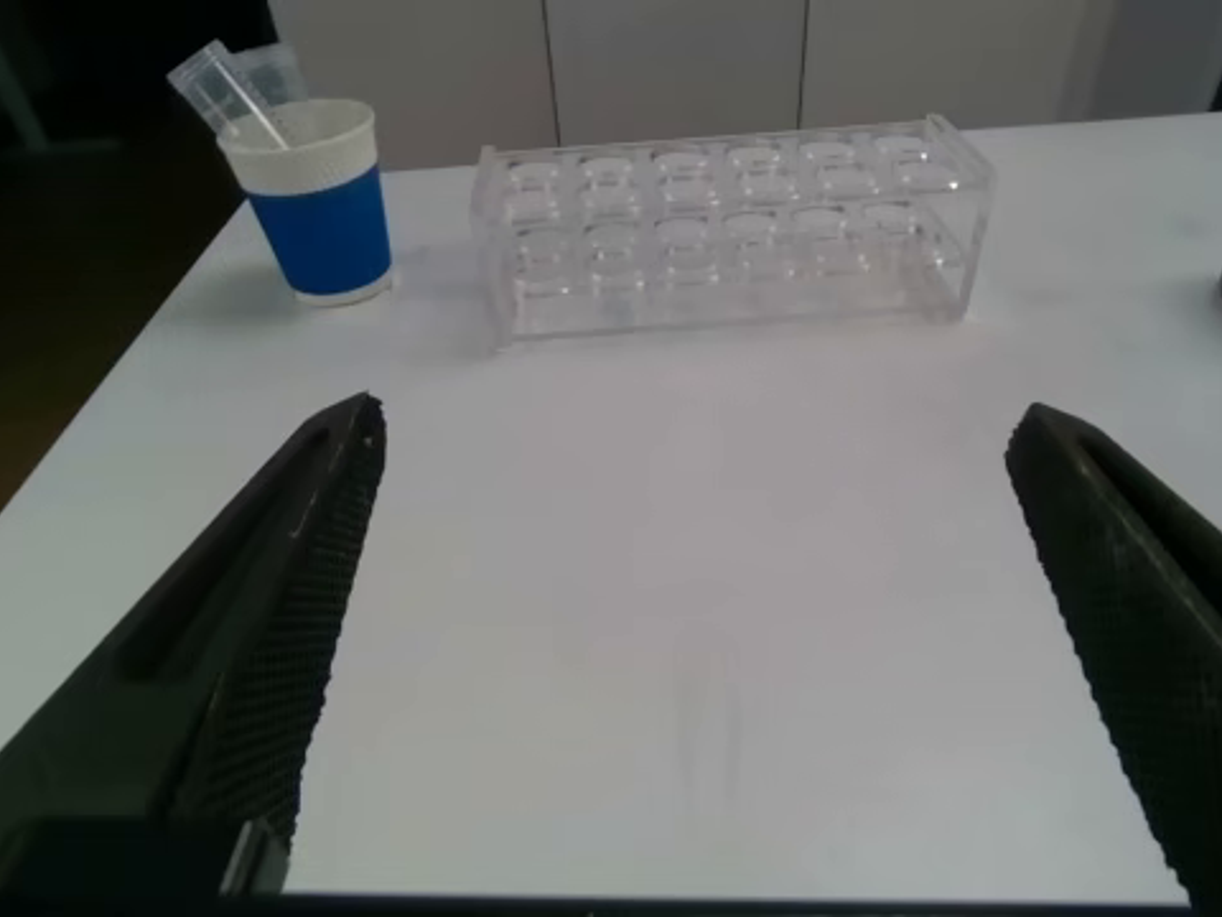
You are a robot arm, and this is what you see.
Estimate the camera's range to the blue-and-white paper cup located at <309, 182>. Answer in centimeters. 40.5 cm
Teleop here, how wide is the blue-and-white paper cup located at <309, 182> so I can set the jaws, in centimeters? 6.2 cm
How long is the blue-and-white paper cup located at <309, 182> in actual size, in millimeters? 107 mm
